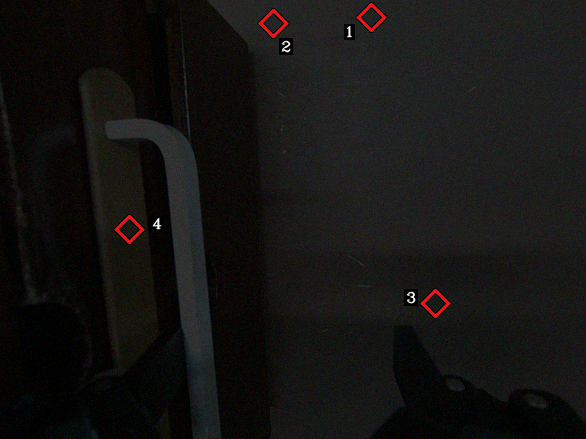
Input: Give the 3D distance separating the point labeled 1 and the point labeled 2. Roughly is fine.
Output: 7 cm.
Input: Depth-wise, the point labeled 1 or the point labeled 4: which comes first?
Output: The point labeled 4.
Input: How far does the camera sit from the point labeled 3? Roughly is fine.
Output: 27 cm.
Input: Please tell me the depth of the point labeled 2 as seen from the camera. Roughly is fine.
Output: 27 cm.
